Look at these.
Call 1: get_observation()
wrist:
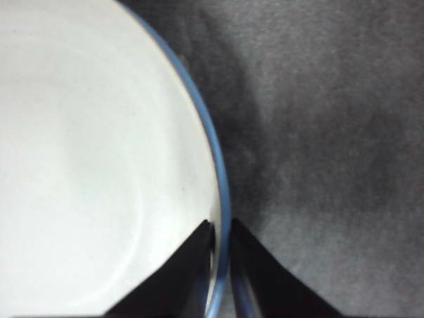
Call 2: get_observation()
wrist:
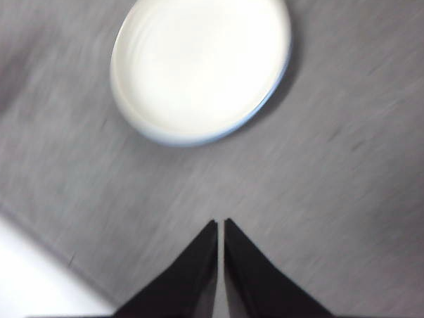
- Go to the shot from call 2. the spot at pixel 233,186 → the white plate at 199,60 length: 6.4 in
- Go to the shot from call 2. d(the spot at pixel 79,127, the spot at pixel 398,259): 15.2 in
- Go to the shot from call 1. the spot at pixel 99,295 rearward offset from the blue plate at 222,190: 1.7 in
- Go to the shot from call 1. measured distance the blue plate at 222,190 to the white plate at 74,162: 3.3 in
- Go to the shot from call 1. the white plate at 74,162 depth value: 6.2 in
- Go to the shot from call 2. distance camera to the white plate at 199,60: 15.2 in
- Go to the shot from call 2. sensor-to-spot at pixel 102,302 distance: 13.4 in
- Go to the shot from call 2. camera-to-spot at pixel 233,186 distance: 13.2 in
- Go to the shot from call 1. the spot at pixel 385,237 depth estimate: 4.8 in
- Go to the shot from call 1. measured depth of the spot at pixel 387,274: 4.9 in
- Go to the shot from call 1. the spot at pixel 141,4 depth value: 5.8 in
